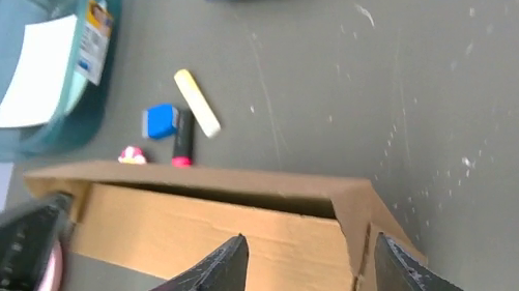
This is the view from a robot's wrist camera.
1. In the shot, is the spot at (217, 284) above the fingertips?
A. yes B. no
B. no
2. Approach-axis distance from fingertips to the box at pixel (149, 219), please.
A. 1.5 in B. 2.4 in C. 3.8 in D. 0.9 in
C. 3.8 in
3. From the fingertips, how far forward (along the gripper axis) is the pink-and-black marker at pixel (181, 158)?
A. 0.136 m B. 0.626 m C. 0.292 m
C. 0.292 m
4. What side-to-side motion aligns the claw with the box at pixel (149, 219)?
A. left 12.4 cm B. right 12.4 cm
A. left 12.4 cm
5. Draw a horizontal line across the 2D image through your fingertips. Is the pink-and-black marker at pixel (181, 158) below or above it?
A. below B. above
B. above
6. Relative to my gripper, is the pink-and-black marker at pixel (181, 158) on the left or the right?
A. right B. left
B. left
